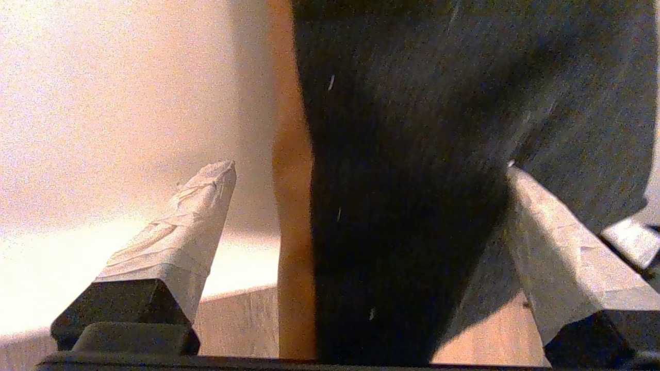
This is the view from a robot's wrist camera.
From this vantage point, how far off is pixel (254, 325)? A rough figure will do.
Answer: 714 millimeters.
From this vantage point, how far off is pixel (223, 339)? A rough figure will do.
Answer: 663 millimeters.
